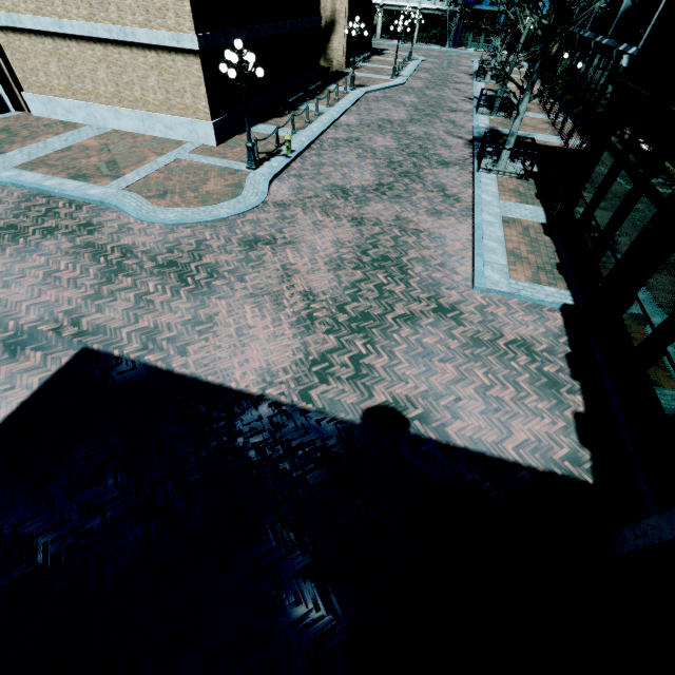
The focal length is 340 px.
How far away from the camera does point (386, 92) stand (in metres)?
24.1

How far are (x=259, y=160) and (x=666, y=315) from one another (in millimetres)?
13215

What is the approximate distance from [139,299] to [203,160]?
8.07m

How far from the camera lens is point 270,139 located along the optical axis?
1529 cm

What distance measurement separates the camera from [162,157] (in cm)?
1303

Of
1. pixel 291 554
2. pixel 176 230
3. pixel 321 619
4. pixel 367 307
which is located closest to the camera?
pixel 321 619

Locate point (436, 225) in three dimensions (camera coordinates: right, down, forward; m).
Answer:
(3.18, -3.63, 10.90)

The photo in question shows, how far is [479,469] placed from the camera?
538 cm

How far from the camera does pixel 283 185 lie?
484 inches

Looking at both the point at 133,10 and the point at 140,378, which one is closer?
the point at 140,378

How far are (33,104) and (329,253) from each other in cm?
1691

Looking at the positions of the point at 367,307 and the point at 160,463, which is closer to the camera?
the point at 160,463

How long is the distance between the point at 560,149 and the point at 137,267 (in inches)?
780

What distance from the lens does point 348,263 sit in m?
9.13

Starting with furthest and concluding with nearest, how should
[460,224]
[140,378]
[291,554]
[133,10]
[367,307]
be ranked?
[133,10] > [460,224] > [367,307] > [140,378] > [291,554]

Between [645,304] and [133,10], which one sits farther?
[133,10]

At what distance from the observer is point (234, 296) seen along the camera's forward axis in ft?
25.9

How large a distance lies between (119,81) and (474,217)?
15.0 meters

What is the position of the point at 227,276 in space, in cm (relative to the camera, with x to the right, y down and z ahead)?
(-274, -151, 840)

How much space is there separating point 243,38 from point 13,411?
16.4 meters

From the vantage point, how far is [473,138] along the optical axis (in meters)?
17.6

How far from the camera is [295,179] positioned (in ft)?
41.7

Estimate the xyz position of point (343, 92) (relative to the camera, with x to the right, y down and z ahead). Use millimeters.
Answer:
(386, -16302, 22438)
